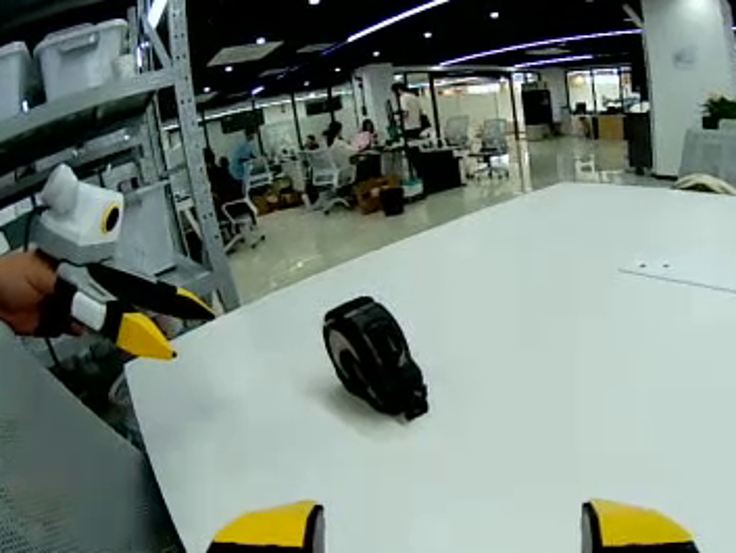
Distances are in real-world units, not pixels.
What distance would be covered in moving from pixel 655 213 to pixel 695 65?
480.5 cm

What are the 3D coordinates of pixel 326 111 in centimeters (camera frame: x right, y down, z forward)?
(-62.0, -219.2, 563.6)

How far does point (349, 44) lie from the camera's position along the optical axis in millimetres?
5406

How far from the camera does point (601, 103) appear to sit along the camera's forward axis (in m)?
4.739

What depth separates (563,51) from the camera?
478.0cm

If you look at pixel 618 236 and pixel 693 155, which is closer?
pixel 618 236

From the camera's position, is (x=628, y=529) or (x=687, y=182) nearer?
(x=628, y=529)

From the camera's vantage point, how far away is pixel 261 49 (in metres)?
5.001

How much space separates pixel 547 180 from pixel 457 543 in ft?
14.703

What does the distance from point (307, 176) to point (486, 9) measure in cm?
316.2

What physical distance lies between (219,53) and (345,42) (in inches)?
64.41

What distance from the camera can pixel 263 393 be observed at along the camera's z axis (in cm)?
43.2

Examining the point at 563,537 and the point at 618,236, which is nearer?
the point at 563,537

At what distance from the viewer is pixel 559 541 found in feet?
0.642

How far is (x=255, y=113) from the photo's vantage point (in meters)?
5.500

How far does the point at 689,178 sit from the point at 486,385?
995mm

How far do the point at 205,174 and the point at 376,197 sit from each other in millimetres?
3677

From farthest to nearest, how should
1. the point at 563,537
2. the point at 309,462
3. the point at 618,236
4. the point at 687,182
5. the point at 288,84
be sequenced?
1. the point at 288,84
2. the point at 687,182
3. the point at 618,236
4. the point at 309,462
5. the point at 563,537

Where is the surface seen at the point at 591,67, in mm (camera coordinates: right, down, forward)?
(2722, -2757, 4696)

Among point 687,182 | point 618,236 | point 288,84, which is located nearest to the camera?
point 618,236

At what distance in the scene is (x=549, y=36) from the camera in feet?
15.768

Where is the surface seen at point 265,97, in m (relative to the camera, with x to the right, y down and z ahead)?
(-1.462, -2.408, 5.563)

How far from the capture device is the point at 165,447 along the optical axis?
370 millimetres
